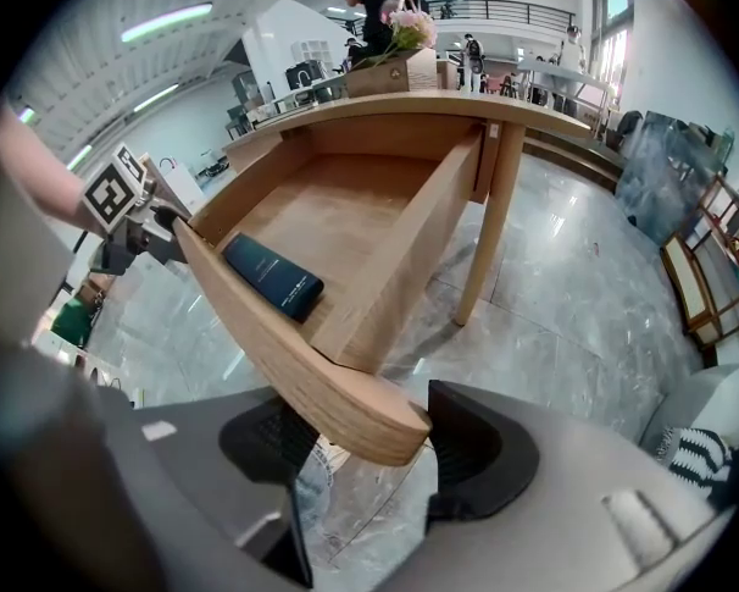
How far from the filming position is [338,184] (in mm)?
246

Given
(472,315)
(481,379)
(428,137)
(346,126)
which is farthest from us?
(472,315)

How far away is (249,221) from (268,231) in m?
0.071

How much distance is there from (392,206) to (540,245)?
0.705 metres

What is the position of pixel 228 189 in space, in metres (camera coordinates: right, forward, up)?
(-0.234, 0.236, 0.173)

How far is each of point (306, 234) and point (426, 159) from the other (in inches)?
7.85

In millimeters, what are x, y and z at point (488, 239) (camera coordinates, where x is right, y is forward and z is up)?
(190, 254, 89)

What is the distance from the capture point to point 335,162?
278 millimetres

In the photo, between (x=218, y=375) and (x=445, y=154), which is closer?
(x=445, y=154)

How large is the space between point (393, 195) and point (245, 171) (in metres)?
0.259

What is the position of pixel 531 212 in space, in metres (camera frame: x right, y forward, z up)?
(0.735, 0.622, 0.376)

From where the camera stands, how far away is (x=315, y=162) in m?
0.299

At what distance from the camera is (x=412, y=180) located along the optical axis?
0.689ft

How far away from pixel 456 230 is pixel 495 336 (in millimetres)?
415

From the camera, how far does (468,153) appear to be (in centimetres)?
12.5

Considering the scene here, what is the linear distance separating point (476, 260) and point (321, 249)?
264 mm

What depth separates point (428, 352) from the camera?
42.8cm

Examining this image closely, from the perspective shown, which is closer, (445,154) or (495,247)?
(445,154)

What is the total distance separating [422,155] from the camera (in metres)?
0.218

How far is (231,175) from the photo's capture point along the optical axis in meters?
2.031

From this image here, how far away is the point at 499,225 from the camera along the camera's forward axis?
9.06 inches

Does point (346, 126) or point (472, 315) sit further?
point (472, 315)

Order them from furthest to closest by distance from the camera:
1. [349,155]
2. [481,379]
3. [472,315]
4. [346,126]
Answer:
[472,315], [481,379], [349,155], [346,126]
